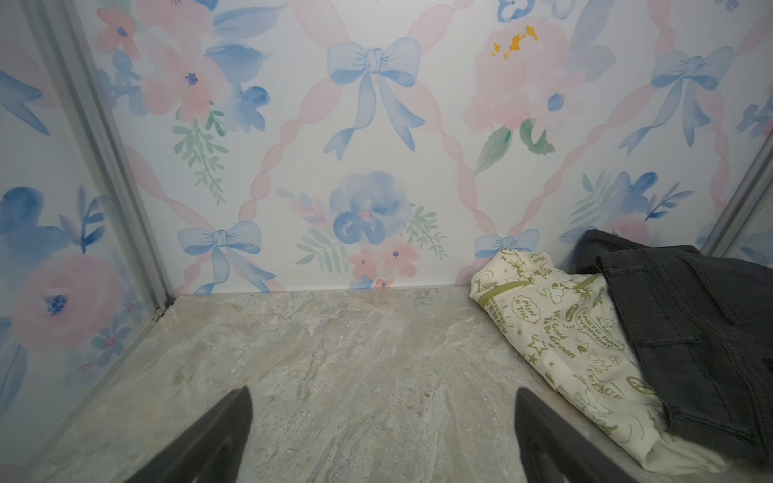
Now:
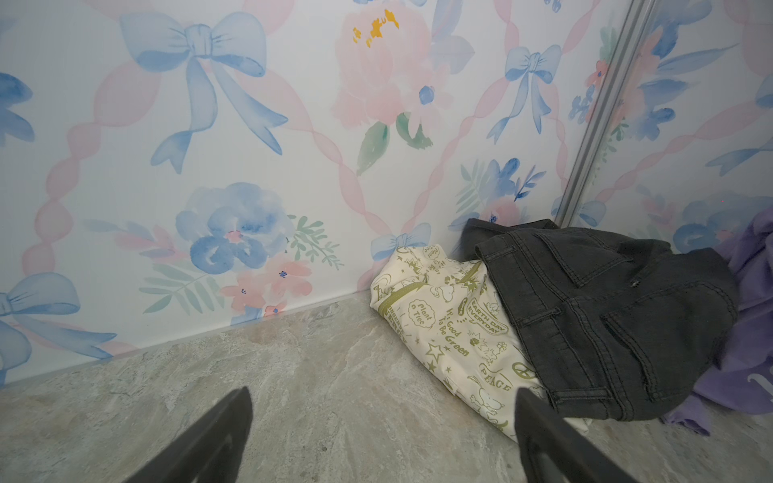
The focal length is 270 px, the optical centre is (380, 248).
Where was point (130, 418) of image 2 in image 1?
[285, 333]
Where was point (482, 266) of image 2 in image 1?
[600, 278]
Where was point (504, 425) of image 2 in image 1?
[612, 429]
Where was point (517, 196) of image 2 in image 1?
[649, 215]
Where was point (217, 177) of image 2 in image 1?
[363, 165]
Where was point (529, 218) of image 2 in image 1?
[663, 242]
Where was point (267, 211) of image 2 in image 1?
[394, 198]
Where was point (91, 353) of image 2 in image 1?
[258, 286]
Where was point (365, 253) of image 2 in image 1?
[468, 249]
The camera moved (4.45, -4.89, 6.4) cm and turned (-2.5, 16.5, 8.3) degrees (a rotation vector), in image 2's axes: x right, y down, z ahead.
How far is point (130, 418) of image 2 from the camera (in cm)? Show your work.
Same point in image 1: (285, 333)
Lens distortion: small, but non-square pixels can throw off triangulation
Depth ≈ 31.8 cm
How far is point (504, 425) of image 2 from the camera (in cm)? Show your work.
Same point in image 1: (612, 429)
Lens distortion: small, but non-square pixels can throw off triangulation
Depth ≈ 30.8 cm
